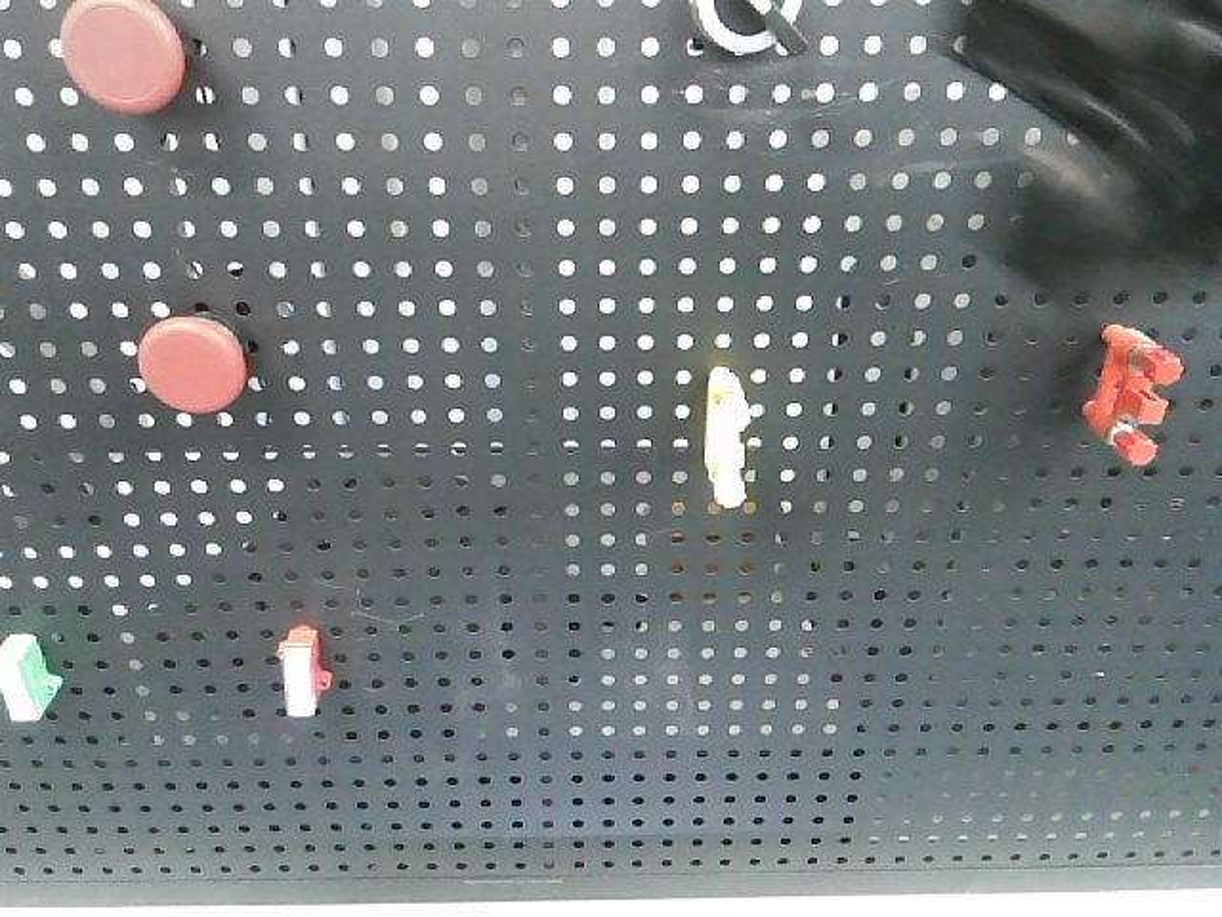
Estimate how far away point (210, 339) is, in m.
0.352
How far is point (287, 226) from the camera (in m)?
0.358
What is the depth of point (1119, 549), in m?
0.431
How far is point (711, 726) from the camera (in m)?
0.470
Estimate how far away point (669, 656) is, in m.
0.450
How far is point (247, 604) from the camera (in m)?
0.433
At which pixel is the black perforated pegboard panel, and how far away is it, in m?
(449, 447), 0.400 m
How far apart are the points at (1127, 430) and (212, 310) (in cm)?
36.0
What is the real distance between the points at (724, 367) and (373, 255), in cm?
14.6
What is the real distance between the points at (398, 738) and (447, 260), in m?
0.245
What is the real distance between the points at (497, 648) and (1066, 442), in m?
0.273
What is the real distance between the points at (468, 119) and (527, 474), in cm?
14.7
